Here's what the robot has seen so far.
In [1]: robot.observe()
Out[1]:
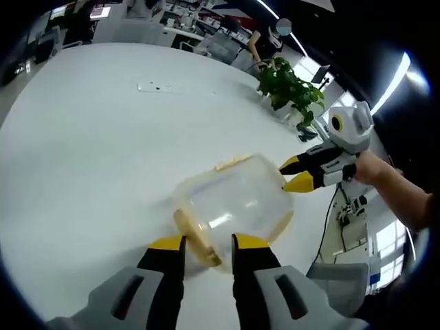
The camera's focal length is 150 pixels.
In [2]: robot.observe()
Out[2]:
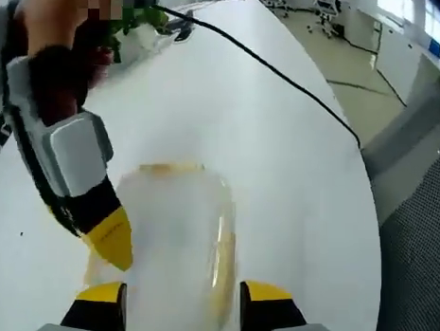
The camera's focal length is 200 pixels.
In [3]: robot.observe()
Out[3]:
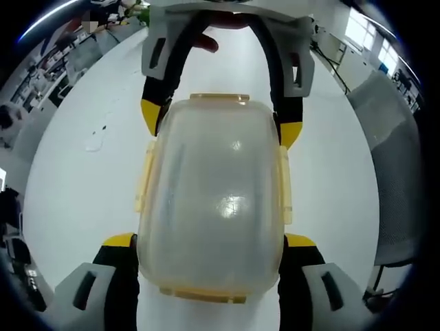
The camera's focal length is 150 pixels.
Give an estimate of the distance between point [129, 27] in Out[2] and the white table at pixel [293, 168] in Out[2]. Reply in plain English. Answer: I'd say 57.1 centimeters.
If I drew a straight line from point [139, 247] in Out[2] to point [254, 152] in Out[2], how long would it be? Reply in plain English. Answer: Close to 19.1 centimeters.
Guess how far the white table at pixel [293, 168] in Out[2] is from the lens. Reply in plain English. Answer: It's about 24.2 centimeters away.
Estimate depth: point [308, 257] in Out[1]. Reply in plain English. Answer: Depth: 24.3 centimeters.
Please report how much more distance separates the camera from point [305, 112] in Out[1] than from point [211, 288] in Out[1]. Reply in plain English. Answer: It's 42.7 centimeters deeper.
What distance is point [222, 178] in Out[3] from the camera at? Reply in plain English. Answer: Somewhere near 11.1 centimeters.
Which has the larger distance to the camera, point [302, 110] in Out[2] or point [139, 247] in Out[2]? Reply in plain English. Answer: Point [302, 110] in Out[2], it's more distant.
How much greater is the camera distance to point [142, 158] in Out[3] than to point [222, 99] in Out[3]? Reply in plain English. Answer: 6.2 centimeters farther.
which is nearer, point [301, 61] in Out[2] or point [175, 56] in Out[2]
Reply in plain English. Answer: Point [301, 61] in Out[2] is closest.
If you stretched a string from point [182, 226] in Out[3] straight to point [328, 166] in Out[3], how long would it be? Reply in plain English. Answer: Roughly 20.6 centimeters.
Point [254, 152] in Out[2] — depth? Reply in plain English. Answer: It's about 26.8 centimeters away.
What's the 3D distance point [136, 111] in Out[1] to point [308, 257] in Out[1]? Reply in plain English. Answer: Best guess: 49.7 centimeters.
